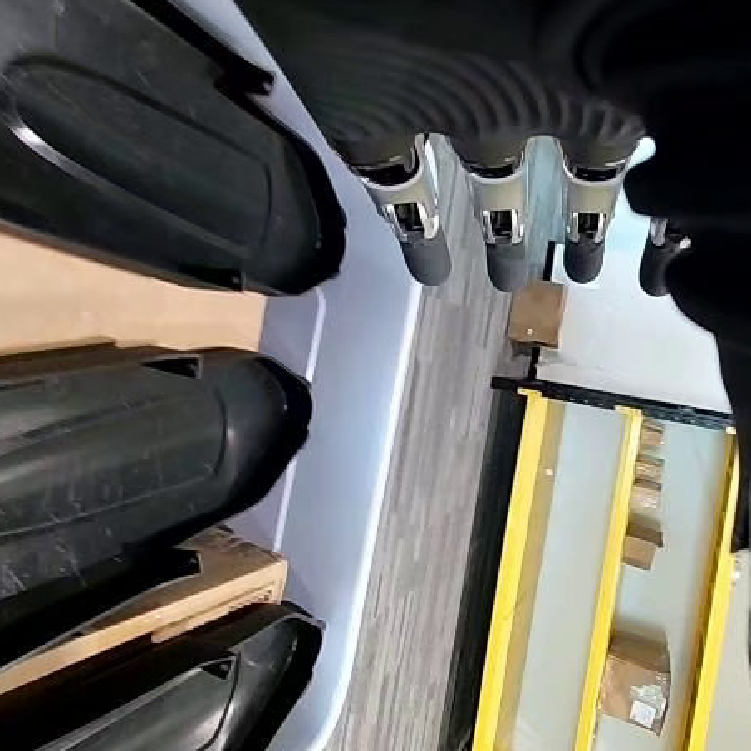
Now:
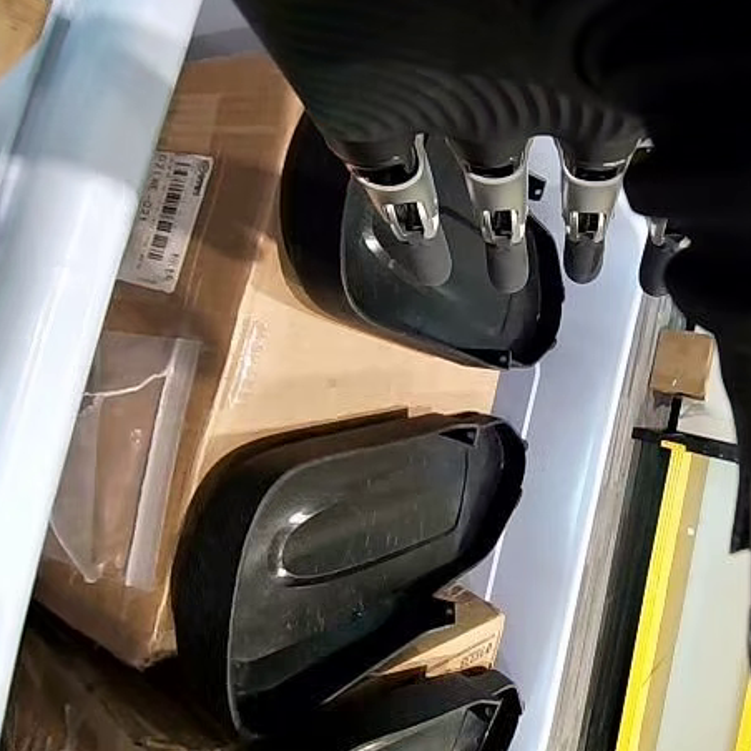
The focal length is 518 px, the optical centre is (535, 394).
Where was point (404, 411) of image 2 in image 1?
[110, 344]
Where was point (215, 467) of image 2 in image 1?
out of view
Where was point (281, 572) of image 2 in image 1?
out of view
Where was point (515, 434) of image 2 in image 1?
[291, 373]
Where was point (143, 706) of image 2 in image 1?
out of view
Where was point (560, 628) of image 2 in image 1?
[359, 569]
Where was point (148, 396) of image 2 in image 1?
out of view
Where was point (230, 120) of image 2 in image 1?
out of view
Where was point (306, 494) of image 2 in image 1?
out of view
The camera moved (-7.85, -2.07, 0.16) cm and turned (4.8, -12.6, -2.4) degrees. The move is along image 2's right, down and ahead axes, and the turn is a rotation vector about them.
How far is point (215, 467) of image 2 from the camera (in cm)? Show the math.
Same point in image 1: out of view, so can't triangulate
Depth by eye ≈ 22.6 cm
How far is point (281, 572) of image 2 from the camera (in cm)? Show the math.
Same point in image 1: out of view, so can't triangulate
Depth by eye ≈ 26.0 cm
